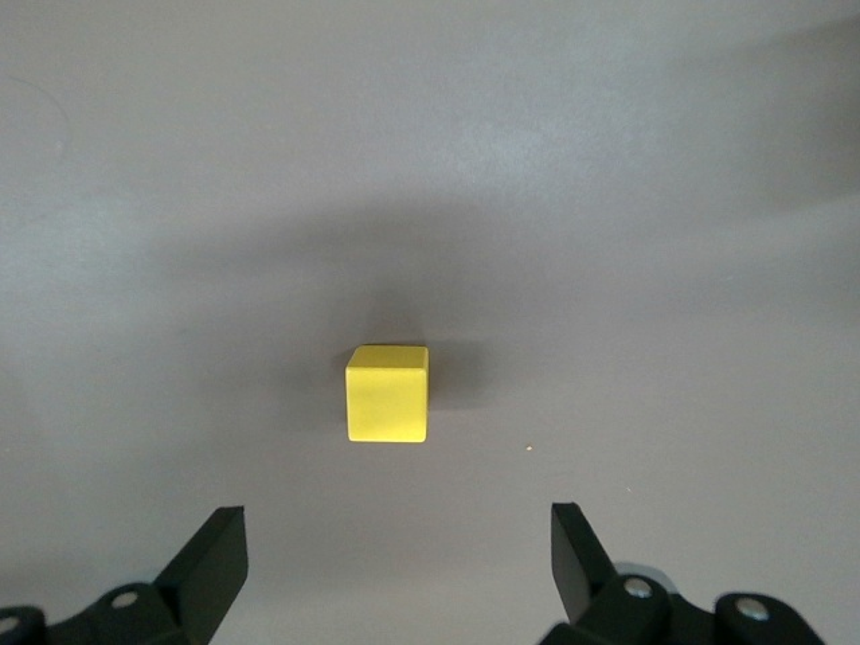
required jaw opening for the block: 50 millimetres.
